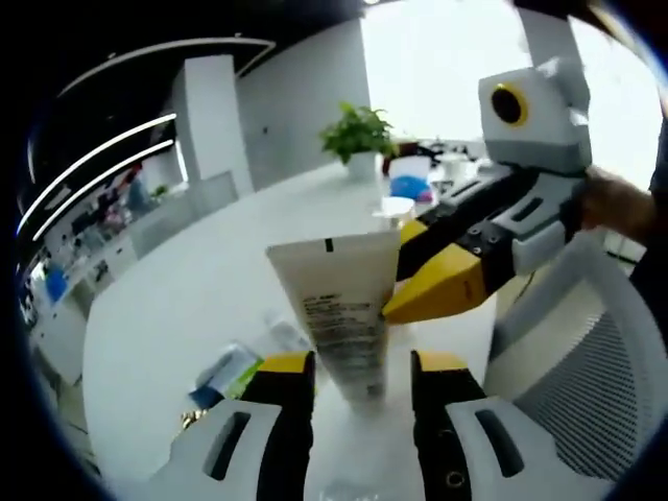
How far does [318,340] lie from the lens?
0.383ft

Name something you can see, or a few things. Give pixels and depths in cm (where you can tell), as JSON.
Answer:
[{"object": "potted plant", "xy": [358, 130], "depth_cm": 85.2}, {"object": "mesh chair", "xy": [585, 355]}, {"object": "white tube", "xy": [339, 313], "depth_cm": 10.4}]

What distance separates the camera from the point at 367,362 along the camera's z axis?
13.4 centimetres

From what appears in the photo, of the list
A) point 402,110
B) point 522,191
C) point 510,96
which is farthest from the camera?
point 402,110

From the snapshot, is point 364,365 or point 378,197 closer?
point 364,365

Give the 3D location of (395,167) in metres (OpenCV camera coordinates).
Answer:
(0.125, -0.280, 0.649)

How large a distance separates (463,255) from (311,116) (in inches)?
111.54

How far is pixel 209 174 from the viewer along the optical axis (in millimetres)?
2034

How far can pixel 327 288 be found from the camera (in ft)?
0.310

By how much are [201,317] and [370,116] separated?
3.151ft

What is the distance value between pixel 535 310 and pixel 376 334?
0.689 feet

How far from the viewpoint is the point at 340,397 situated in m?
0.201

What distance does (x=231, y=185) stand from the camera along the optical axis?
66.37 inches

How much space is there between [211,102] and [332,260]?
9.577 feet

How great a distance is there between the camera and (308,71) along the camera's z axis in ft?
6.311

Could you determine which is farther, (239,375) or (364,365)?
(239,375)

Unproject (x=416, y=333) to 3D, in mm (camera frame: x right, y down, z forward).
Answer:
(78, 97, 262)

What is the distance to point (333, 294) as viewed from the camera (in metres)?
0.097
